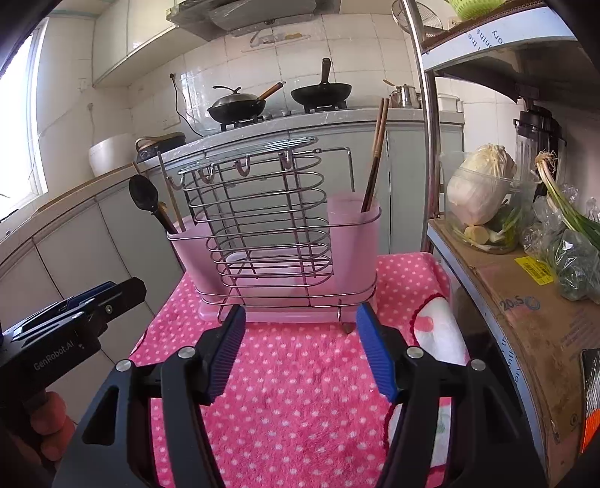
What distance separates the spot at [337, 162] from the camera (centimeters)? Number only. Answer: 90
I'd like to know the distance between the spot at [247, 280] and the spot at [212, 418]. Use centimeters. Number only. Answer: 22
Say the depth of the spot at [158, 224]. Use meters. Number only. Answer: 1.08
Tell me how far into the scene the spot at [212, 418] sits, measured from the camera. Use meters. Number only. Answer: 0.20
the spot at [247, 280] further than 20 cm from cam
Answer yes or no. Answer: Yes
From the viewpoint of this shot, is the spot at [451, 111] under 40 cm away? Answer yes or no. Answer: No
